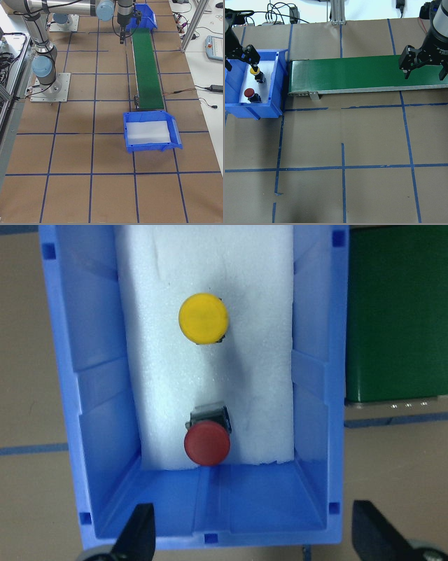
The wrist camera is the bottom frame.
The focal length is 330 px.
If you measured straight from the yellow button at pixel 203,319 to the blue bin at pixel 70,400 with a ruler, what would you get? [inches] Answer in JSON.
Answer: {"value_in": 4}
If you measured straight from pixel 91,380 to pixel 185,383 with a ruler, what would you get? [inches] Answer in JSON.
Answer: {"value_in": 4}
If you measured straight from pixel 310,364 to pixel 305,274 with a ruler, what would you get? [inches] Answer in JSON.
Answer: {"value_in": 3}
